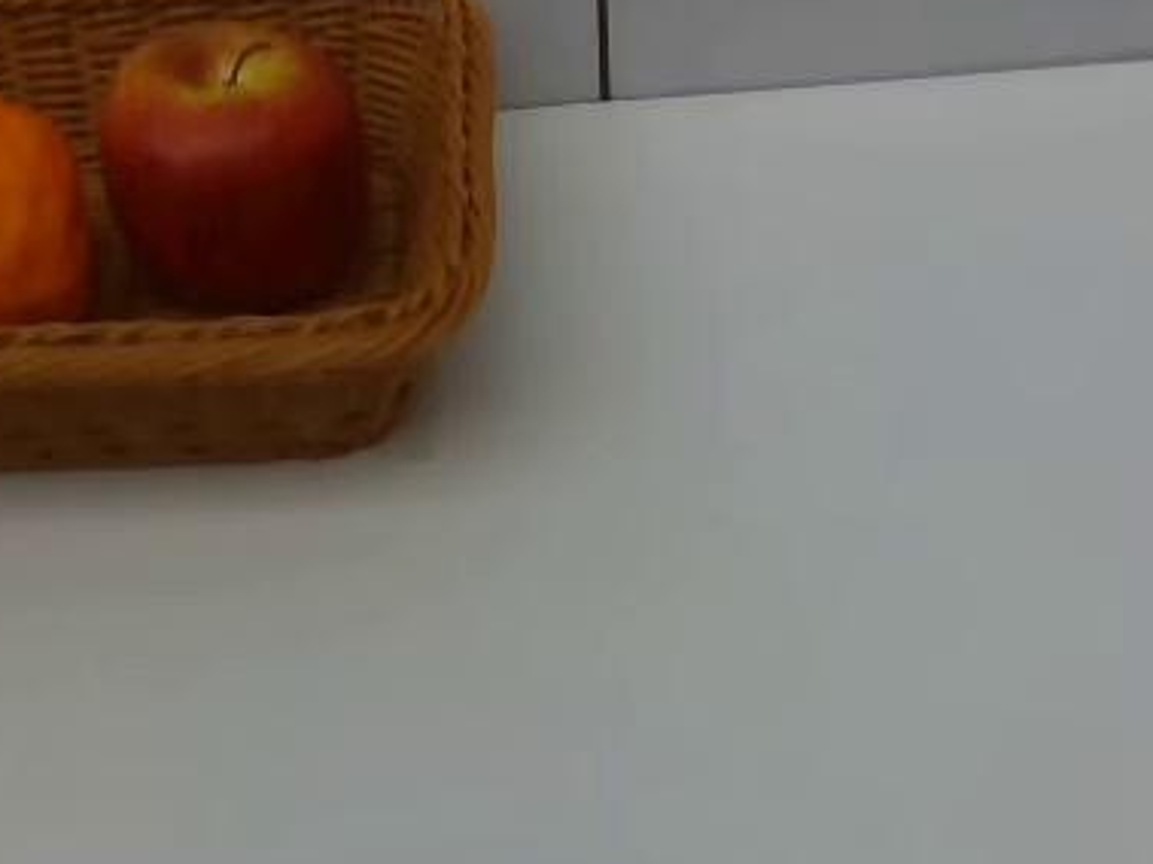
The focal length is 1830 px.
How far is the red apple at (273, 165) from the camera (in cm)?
54.5
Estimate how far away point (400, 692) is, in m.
0.488
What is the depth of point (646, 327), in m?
0.589
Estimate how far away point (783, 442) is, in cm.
54.7
